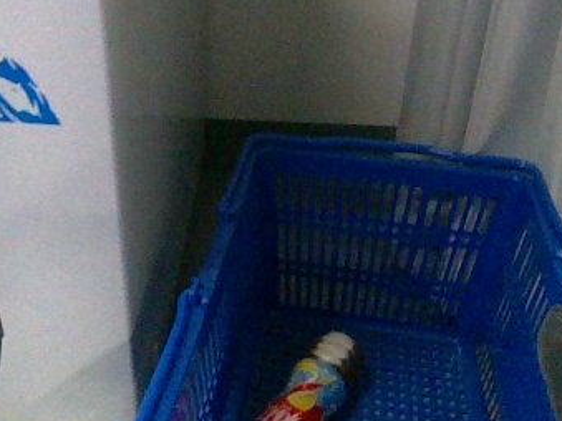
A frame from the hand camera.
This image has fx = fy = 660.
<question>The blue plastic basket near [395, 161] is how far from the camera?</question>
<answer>~28.7 in</answer>
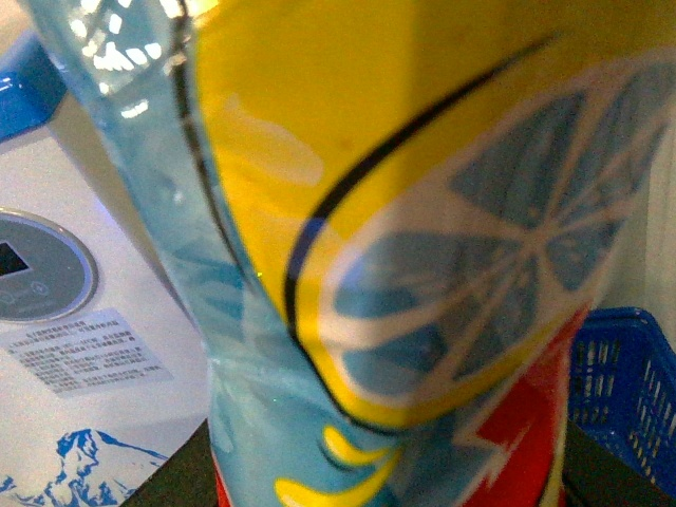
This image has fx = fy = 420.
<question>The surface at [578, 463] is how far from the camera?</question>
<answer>~2.5 in</answer>
